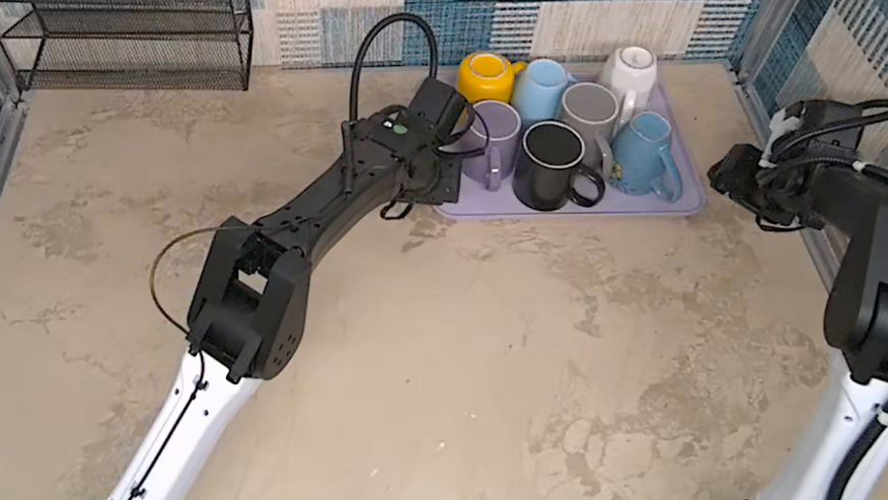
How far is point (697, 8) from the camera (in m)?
1.197
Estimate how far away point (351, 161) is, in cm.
77.2
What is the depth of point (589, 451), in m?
0.858
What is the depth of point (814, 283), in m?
0.998
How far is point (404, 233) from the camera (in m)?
1.045
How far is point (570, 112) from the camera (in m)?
1.029
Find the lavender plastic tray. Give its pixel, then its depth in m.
(471, 201), 1.079 m
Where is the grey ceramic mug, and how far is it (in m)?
(593, 108), 1.039 m
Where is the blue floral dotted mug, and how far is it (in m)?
(644, 163), 1.031 m
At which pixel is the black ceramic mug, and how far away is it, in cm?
(548, 163), 98.8 cm
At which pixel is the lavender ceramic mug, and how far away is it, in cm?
(491, 166), 103.3 cm
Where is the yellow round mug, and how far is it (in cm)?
(482, 76), 109.6 cm
